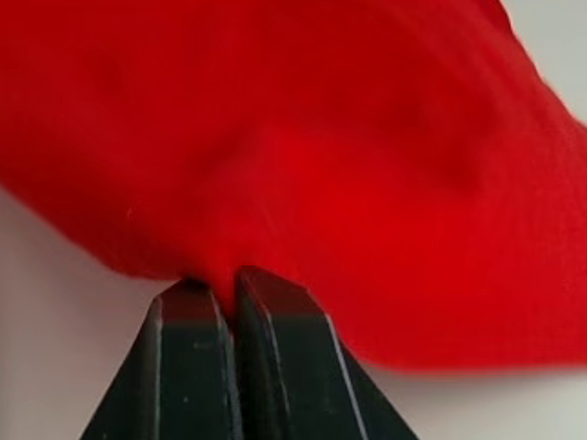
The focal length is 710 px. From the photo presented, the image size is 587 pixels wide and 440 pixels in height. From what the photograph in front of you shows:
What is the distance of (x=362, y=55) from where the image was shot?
0.237m

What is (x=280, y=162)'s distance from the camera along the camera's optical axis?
181 millimetres

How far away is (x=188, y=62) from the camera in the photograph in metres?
0.196

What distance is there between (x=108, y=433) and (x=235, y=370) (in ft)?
0.049

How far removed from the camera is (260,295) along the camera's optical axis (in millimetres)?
80

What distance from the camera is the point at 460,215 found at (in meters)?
0.208

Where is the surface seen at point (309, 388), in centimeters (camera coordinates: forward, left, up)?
(6.6, -0.1, -1.6)

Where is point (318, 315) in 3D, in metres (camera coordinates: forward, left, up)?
(0.077, -0.003, -0.010)

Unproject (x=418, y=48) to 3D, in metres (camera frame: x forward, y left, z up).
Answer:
(0.247, -0.041, 0.057)

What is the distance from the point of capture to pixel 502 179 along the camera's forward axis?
0.223 meters

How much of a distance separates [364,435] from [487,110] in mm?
190

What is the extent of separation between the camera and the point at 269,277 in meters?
0.088

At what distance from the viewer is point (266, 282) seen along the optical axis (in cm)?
8.5

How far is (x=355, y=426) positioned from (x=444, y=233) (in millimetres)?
142

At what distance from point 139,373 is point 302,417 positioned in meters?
0.017

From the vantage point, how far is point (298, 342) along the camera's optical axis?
0.071 m
